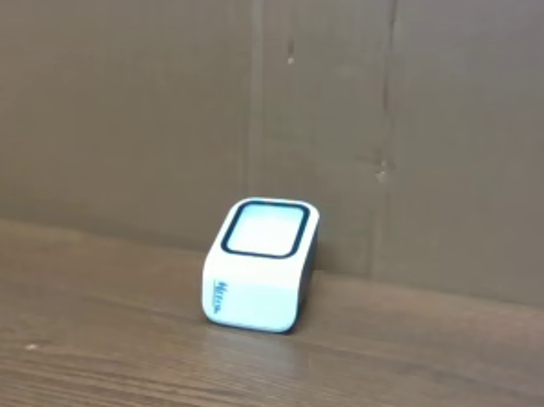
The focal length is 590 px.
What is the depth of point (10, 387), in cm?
46.7
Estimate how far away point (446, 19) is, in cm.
52.0
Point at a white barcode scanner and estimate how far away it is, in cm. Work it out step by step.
Location: (256, 272)
Endpoints: (209, 255), (310, 270)
Span in pixels = √((310 - 209)² + (270 - 255)²) = 102 px
Real span ≈ 9.2 cm
Distance from the camera = focal length · real span / span in pixels = 590 · 9.2 / 102 = 53.2 cm
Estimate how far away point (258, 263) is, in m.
0.526
